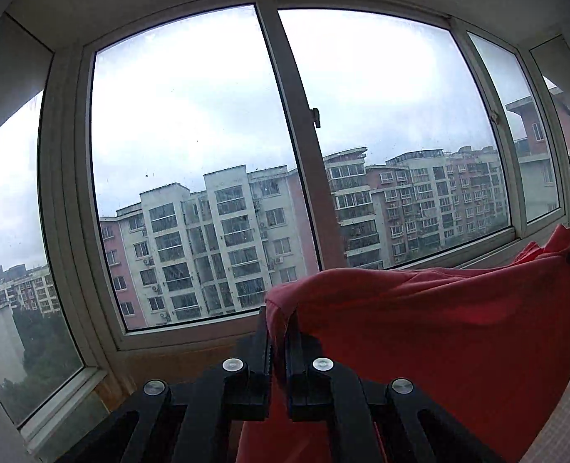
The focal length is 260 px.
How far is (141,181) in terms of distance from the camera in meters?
0.56

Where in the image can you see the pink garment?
[428, 339]

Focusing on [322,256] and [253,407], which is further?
[322,256]

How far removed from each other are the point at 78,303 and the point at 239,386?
0.66 m

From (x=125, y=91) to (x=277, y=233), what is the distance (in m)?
0.60

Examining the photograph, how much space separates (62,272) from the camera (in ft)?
1.49

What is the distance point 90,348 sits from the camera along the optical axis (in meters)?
0.47

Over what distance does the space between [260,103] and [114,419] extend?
0.68m

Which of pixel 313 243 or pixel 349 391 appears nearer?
pixel 349 391

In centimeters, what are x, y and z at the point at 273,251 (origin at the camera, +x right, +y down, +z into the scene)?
(-2.8, 4.7, 61.4)

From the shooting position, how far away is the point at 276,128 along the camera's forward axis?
0.61 meters

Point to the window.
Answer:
[199, 131]

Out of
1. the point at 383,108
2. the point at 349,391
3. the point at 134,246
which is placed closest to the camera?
the point at 349,391

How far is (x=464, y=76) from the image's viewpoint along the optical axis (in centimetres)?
70.4

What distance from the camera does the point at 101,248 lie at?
1.717 feet

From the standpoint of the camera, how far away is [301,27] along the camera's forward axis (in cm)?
61.1

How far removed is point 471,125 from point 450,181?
29.2cm

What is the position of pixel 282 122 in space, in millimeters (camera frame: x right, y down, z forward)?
(-5, -280, 611)

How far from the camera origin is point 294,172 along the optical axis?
61.8 cm
